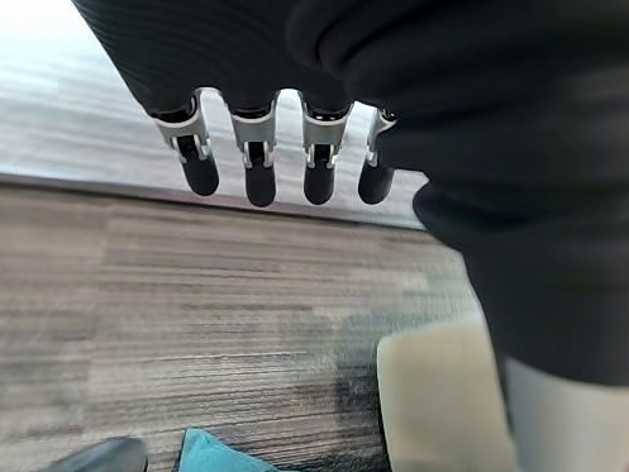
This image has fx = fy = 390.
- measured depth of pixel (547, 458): 7.7 cm
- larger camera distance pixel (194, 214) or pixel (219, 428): Pixel (194, 214)
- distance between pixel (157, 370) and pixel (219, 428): 12.0 cm
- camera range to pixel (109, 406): 50.6 cm
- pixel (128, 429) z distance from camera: 50.2 cm
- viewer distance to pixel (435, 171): 6.9 cm
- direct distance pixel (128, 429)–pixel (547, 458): 55.6 cm
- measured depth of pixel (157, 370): 54.5 cm
